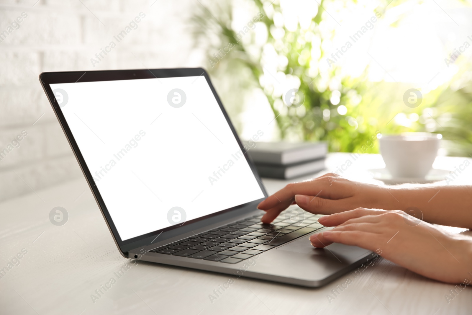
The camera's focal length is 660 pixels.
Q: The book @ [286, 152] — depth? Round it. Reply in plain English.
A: It's about 105 cm away.
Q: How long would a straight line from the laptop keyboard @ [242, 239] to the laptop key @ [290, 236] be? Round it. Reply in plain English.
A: I'd say 5 cm.
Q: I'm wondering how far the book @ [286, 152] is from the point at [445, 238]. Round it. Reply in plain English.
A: It's about 42 cm.
